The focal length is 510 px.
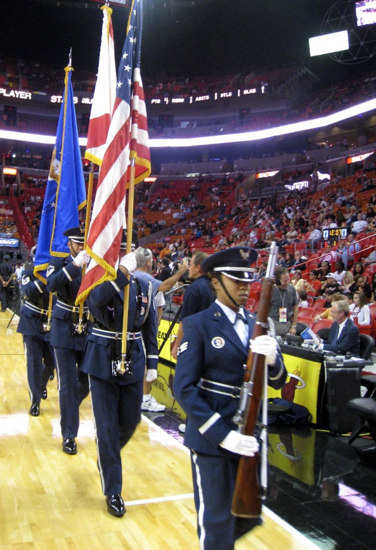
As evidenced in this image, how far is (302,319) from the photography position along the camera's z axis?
9.20 m

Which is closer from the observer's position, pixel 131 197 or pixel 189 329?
pixel 189 329

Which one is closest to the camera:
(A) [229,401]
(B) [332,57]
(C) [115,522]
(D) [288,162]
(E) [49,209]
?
(A) [229,401]

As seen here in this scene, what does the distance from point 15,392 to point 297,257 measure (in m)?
9.06

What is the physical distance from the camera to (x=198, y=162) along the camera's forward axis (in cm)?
3831

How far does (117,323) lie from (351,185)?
20139mm

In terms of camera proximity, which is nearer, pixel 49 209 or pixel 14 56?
pixel 49 209

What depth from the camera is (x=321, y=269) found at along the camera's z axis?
41.4 ft

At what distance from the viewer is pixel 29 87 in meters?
38.5

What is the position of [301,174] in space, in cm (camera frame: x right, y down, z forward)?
(659, -587, 2970)

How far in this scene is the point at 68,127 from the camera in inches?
247

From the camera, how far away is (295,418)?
5.77m

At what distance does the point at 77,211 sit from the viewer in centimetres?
585

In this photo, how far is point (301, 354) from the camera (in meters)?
5.95

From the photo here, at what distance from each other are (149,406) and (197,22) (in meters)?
31.7

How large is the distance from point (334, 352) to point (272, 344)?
4315 mm

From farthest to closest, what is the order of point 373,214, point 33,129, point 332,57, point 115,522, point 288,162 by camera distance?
point 33,129 → point 288,162 → point 332,57 → point 373,214 → point 115,522

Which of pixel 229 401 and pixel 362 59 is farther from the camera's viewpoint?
pixel 362 59

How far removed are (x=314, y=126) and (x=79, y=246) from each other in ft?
93.9

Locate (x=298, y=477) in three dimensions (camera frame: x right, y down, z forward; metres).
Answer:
(0.92, 1.69, 4.25)

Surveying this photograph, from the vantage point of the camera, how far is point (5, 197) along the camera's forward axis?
3219 cm

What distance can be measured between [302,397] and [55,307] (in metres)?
3.03

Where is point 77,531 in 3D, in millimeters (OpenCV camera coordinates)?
(-695, 1621, 3227)
